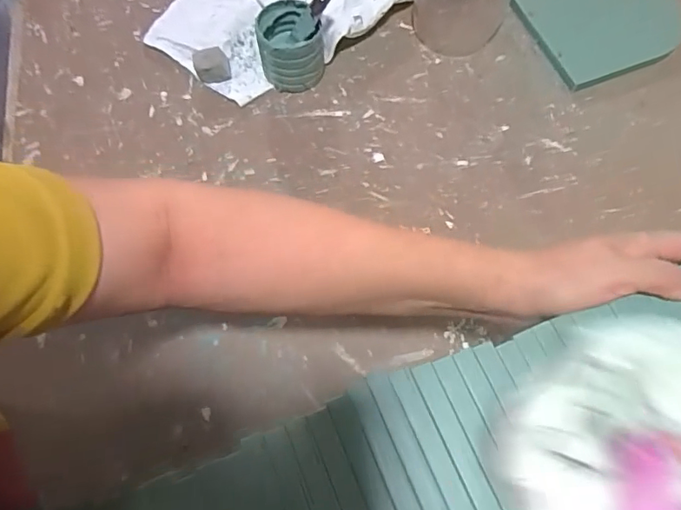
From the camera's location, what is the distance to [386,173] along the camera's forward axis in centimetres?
49.7

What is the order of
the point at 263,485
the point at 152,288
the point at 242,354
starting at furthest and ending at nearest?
the point at 242,354, the point at 152,288, the point at 263,485

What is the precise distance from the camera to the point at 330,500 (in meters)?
0.250

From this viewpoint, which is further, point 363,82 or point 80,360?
point 363,82

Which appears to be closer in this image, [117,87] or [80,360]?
[80,360]

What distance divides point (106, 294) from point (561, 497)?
247 millimetres

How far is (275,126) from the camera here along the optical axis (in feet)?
1.722

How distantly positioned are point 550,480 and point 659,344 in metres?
0.090

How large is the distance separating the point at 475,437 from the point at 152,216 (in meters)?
0.209

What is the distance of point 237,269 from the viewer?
0.288 meters

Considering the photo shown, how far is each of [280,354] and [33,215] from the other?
0.793 feet

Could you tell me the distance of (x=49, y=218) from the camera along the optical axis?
0.237m

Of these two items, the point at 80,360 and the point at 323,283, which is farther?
the point at 80,360

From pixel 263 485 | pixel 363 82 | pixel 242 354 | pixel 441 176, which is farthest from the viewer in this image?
pixel 363 82

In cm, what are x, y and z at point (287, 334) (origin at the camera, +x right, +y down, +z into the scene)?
(-4.5, 6.8, 43.7)

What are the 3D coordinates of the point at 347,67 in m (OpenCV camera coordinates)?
(0.008, -0.206, 0.552)

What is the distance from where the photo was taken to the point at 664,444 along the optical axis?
22.5 centimetres

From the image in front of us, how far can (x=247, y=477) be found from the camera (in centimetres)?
25.5

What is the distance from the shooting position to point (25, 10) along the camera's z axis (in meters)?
0.612

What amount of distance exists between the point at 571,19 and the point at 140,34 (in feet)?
1.569

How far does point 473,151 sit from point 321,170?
15.4 cm

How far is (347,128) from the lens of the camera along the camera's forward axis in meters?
0.517

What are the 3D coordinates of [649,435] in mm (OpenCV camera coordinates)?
(143, 84, 228)
